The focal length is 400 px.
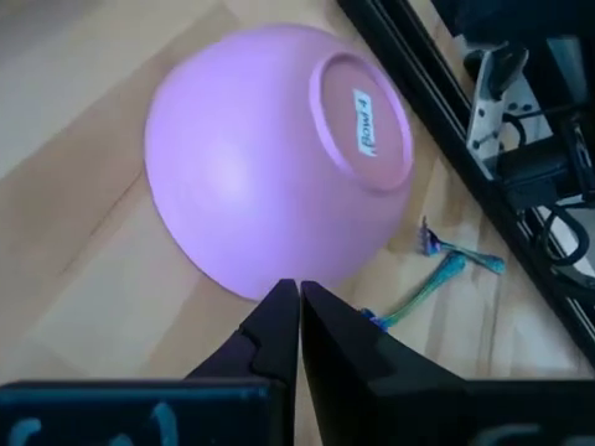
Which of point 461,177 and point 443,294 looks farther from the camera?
point 461,177

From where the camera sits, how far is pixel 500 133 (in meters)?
0.462

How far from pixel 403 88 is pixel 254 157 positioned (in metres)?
0.286

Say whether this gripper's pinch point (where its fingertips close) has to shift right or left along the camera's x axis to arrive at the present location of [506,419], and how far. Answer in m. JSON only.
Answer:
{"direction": "right", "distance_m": 0.018}

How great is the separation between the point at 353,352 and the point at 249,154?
0.099 meters

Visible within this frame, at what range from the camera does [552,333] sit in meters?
0.506

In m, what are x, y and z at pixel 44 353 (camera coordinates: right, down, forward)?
(-0.102, 0.053, 0.152)

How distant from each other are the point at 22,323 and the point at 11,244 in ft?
0.108

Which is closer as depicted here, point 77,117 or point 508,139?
point 77,117

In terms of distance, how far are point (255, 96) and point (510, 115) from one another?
17.25 inches

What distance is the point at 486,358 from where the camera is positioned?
0.382 metres

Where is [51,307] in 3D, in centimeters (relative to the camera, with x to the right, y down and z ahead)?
(-10.3, 3.6, 15.9)

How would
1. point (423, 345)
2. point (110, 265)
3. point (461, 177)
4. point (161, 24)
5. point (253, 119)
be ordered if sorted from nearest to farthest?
1. point (253, 119)
2. point (110, 265)
3. point (161, 24)
4. point (423, 345)
5. point (461, 177)

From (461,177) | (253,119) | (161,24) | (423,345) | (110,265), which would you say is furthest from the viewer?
(461,177)

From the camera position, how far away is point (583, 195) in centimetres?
37.6

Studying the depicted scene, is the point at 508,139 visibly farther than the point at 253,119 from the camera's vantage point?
Yes

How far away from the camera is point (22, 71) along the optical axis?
0.179 metres

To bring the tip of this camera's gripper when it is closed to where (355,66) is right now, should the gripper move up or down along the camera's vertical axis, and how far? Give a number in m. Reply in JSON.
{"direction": "up", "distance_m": 0.086}

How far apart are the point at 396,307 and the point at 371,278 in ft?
0.107

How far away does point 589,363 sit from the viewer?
1.867ft

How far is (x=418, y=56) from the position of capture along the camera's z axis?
40.4 cm

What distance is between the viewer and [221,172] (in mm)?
156

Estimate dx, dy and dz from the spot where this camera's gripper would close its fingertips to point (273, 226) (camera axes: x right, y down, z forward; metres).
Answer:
(-0.010, -0.019, 0.048)

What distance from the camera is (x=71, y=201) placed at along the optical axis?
0.177m

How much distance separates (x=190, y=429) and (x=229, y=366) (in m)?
0.026

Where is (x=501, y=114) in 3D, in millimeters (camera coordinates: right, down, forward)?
(231, -123, 478)

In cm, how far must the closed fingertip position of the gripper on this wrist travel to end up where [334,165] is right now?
6.0
